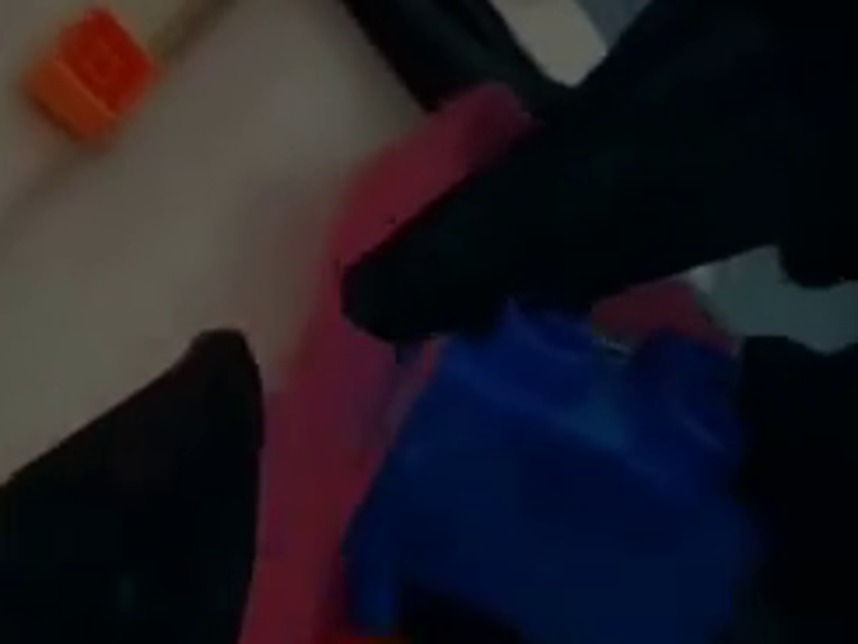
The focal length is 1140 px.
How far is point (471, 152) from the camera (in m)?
0.440
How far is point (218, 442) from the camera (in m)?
0.086
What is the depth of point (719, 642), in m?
0.107
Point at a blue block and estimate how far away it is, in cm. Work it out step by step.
Pixel: (555, 516)
Edges: (529, 642), (603, 339)
Span in pixels = sqrt((603 - 529)**2 + (642 - 339)**2) = 312 px
Actual span ~ 3.0 cm
Distance from the camera = focal length * actual span / span in pixels = 1140 * 3.0 / 312 = 11.0 cm
